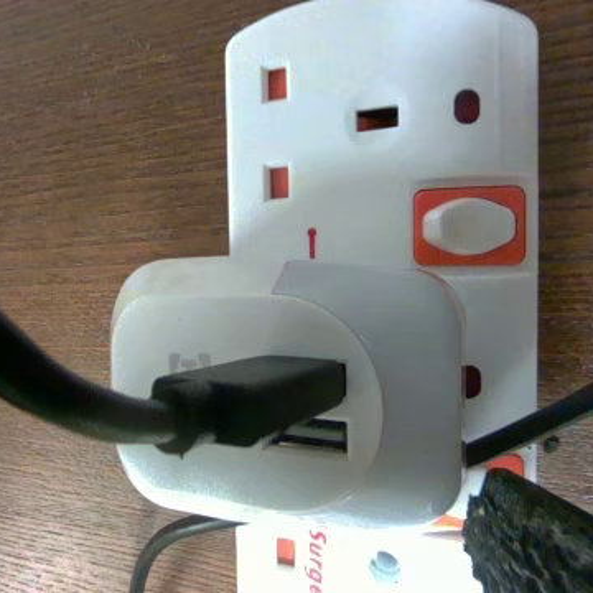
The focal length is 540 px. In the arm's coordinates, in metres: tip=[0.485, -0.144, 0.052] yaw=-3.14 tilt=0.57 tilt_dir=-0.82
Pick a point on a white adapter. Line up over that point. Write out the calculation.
White adapter: at (374, 277)
Spot straight below the gripper: (224, 491)
Gap right in the picture ≈ 0.025 m
Gap up in the picture ≈ 0.038 m
Picture right, in the arm's axes = (cos(yaw), sin(yaw)) = (cos(-3.14), sin(-3.14)) = (-1.000, -0.002)
Picture up, in the arm's axes = (-sin(yaw), cos(yaw)) = (0.002, -1.000)
Move = gap right × picture right + gap up × picture up = 0.025 × (-1.000, -0.002) + 0.038 × (0.002, -1.000) = (-0.025, -0.038) m
New position = tip + move = (0.485, -0.144) + (-0.025, -0.038) = (0.460, -0.182) m
Length of the move = √((-0.025)² + (-0.038)²) = 0.045 m
Lined up before the move (within 0.02 m)? 0.045 ≥ 0.02, so no
